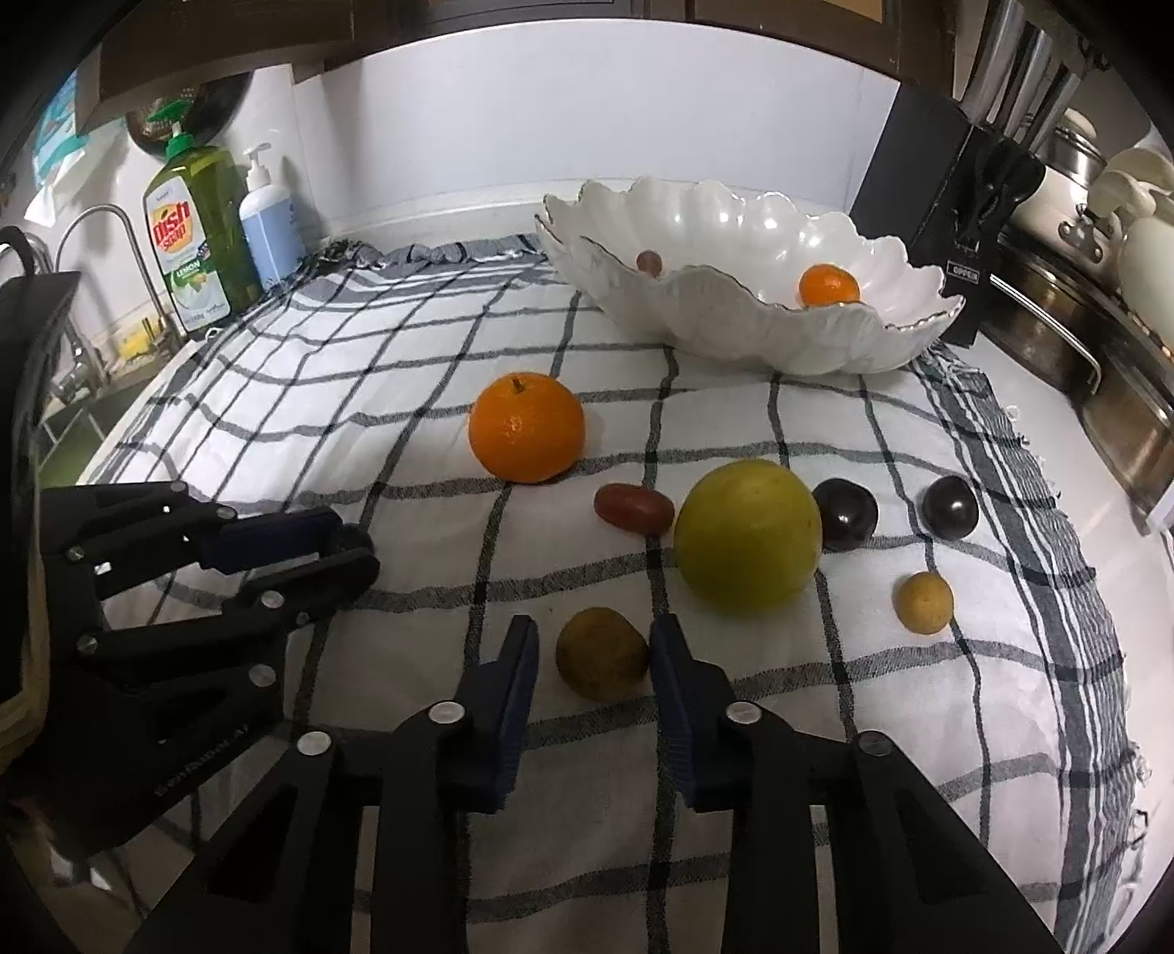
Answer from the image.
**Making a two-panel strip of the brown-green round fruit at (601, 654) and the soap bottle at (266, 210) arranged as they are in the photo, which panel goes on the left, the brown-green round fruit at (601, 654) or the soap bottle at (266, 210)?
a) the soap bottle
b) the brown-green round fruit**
a

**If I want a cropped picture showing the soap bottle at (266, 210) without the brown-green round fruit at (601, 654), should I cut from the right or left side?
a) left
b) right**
b

